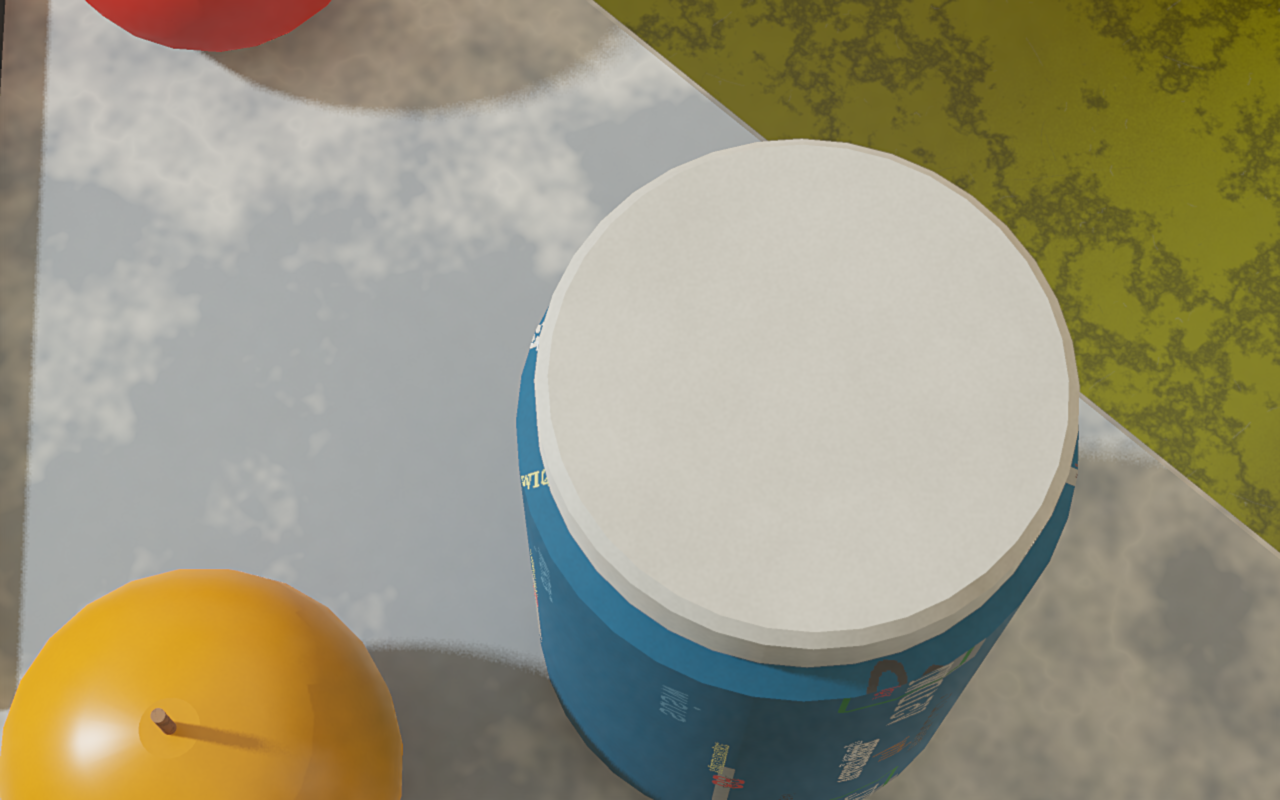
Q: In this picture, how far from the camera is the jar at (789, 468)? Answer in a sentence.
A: The picture puts the jar at (789, 468) at a depth of 32.1 centimeters.
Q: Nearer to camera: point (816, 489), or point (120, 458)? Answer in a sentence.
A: Between point (816, 489) and point (120, 458), the lens is nearest to point (816, 489).
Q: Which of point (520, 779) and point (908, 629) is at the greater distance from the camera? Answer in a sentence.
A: In terms of distance to the camera, between point (520, 779) and point (908, 629) the larger belongs to point (520, 779).
